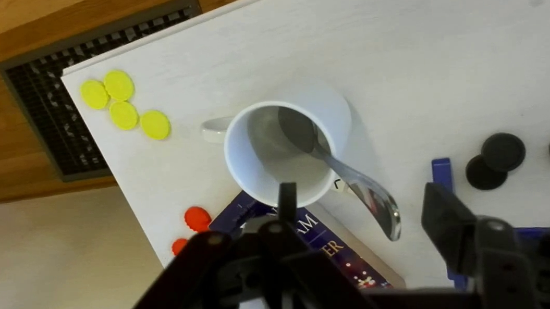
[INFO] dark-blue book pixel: column 322, row 237
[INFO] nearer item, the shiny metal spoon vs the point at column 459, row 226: The point at column 459, row 226.
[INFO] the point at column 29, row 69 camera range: 136.9cm.
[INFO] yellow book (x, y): Not visible.
